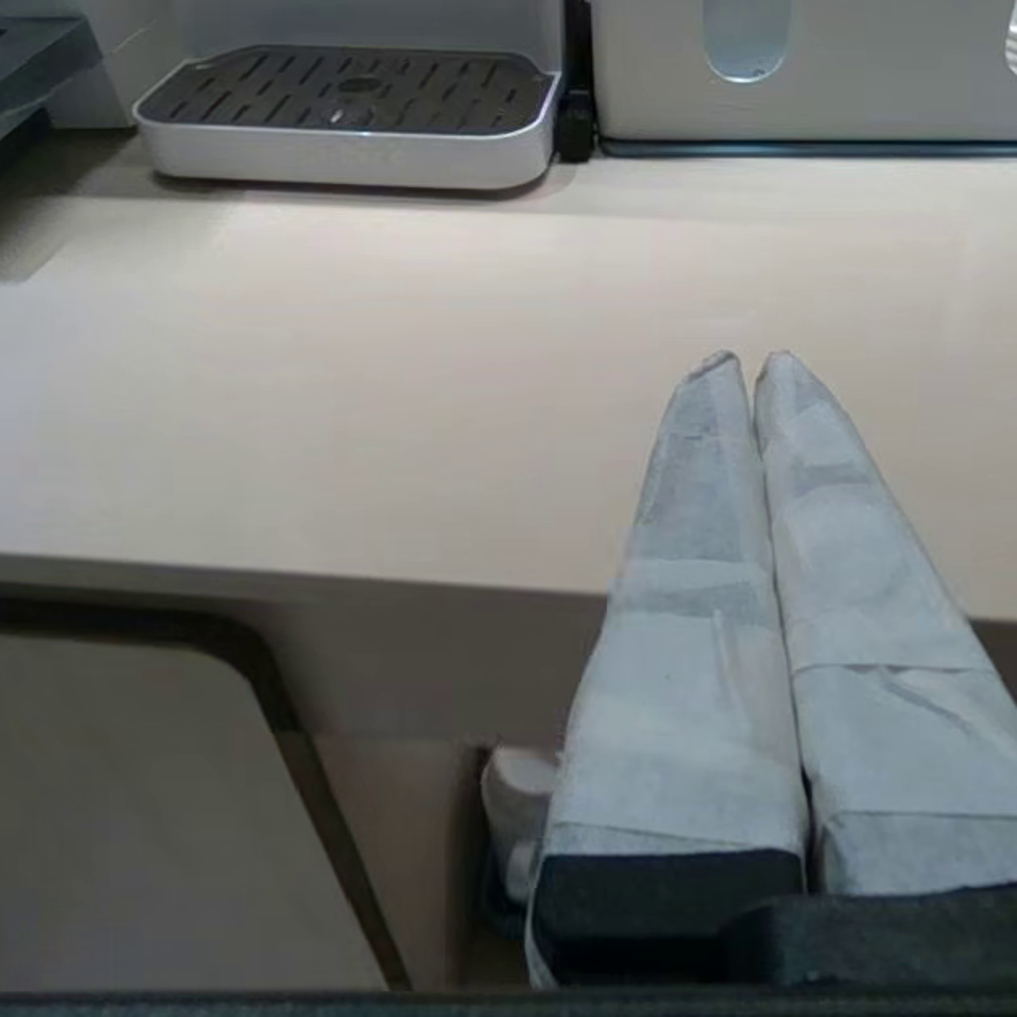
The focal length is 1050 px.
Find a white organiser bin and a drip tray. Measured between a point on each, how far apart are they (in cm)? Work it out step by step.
White organiser bin: at (891, 75), depth ≈ 49.0 cm
Drip tray: at (275, 110), depth ≈ 48.1 cm
Difference across the image ≈ 28.7 cm
Depth difference = 49.0 − 48.1 = 0.9 cm
Total distance = √(difference across the image² + depth difference²) = √(28.7² + 0.9²) = 28.7 cm
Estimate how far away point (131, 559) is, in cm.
31.5
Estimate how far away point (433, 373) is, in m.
0.383
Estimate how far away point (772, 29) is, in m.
0.480
